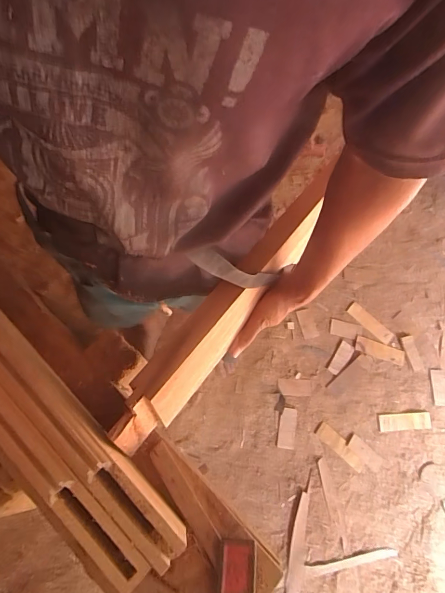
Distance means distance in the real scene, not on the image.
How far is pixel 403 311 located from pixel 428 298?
4.77 inches

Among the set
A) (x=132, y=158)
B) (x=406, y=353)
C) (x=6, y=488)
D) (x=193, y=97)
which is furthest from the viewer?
(x=406, y=353)

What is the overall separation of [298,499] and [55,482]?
92.3 cm

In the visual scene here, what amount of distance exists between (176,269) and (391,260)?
1218mm

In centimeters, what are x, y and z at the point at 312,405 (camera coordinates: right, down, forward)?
(30.0, 36.4, 121.1)

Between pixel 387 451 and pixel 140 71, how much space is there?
1.304m

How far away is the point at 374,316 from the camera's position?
1.340 m

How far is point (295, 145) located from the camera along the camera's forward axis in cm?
32.7

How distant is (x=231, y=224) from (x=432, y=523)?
4.010 ft

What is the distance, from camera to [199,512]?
437 millimetres

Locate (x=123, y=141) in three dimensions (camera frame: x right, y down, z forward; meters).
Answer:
(-0.063, -0.098, 0.229)

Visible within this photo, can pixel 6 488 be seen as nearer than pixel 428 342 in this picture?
Yes

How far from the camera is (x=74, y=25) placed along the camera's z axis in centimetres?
16.8

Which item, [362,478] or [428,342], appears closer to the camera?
[362,478]

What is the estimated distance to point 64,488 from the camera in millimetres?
365

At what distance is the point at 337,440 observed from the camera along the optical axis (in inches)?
45.85

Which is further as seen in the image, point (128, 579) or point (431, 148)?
point (128, 579)

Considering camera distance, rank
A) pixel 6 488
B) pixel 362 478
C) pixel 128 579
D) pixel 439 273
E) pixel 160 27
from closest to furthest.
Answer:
pixel 160 27 → pixel 128 579 → pixel 6 488 → pixel 362 478 → pixel 439 273

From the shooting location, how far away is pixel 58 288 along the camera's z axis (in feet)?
4.242

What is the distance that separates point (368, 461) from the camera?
1144 mm

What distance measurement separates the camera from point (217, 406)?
3.775 feet

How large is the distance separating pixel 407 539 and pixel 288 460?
1.311 feet

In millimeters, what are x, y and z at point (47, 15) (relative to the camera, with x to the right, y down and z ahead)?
(-80, -128, 166)
